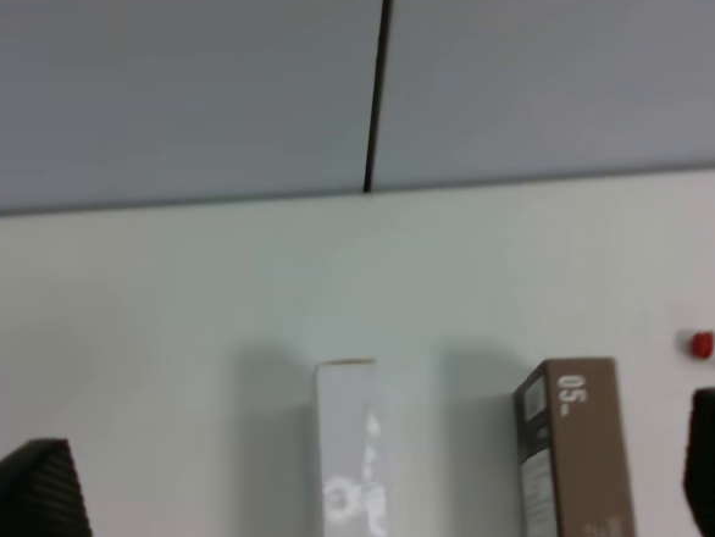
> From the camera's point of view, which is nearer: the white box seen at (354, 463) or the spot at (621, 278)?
the white box seen at (354, 463)
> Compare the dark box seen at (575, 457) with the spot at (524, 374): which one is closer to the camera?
the dark box seen at (575, 457)
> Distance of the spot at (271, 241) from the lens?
40.1 centimeters
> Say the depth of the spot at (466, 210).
41.2 centimeters
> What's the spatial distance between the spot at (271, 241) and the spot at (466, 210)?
10.9 centimeters
